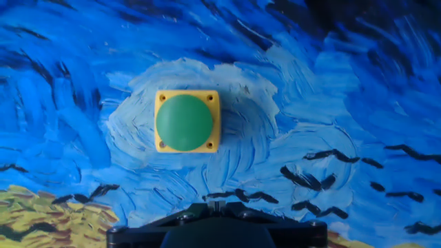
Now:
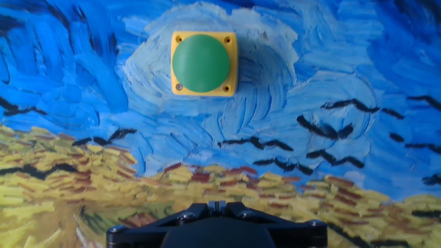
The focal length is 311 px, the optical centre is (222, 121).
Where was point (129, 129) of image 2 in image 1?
[111, 184]
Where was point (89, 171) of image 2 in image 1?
[69, 230]
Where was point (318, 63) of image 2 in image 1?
[298, 115]
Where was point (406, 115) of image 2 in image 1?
[385, 164]
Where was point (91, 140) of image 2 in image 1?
[72, 197]
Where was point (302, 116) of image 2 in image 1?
[285, 167]
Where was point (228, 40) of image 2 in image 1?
[211, 98]
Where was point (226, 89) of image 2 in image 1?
[209, 145]
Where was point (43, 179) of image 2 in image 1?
[20, 240]
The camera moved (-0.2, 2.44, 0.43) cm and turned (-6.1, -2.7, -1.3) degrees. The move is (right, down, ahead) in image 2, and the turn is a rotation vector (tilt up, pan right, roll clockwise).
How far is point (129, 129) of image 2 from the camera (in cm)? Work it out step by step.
Match in image 1: (111, 184)
Lens distortion: small
Corrected for the turn = (111, 184) rotated by (6.1, 2.7, 1.3) degrees = (128, 147)
Parallax in y = 147 - 129 = 18 px
Pixels from centre = 147 - 121 = 26 px
Depth = (focal length * move down - pixels from centre * move ahead) / parallax = (311 * 2.44 - 26 * 0.43) / 18 = (758.84 - 11.18) / 18 = 747.66 / 18 = 41.5 cm
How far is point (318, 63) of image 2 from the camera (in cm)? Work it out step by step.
Match in image 1: (298, 115)
Lens distortion: small
Corrected for the turn = (298, 115) rotated by (6.1, 2.7, 1.3) degrees = (315, 83)
Parallax in y = 83 - 63 = 20 px
Pixels from centre = 83 - 121 = -38 px
Depth = (focal length * move down - pixels from centre * move ahead) / parallax = (311 * 2.44 - (-38) * 0.43) / 20 = (758.84 - (-16.34)) / 20 = 775.18 / 20 = 38.8 cm
